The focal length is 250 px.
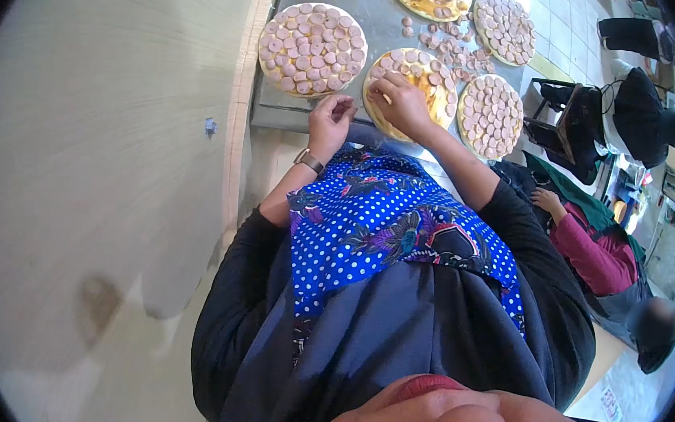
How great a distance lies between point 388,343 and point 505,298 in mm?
110

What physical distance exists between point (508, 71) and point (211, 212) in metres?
0.741

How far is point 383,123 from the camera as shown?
0.468 m

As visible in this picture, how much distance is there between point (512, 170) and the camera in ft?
3.188

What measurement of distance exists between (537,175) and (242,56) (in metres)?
1.212

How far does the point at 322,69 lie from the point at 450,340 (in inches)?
18.01

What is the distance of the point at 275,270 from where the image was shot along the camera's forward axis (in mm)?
241

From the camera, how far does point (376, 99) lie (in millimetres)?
418

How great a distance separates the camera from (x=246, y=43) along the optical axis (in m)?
0.380

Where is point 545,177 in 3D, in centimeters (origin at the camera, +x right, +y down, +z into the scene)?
(94.0, -14.7, 83.2)

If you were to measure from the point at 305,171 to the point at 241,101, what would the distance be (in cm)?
20.9

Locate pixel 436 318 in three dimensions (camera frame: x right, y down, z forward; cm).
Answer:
(8.1, 8.8, 18.0)

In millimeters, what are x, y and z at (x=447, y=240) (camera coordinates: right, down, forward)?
(98, 27, 205)

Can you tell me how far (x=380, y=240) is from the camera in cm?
20.7

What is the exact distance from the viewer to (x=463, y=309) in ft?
0.560

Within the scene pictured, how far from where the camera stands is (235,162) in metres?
0.502

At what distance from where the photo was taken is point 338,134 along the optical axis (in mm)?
421
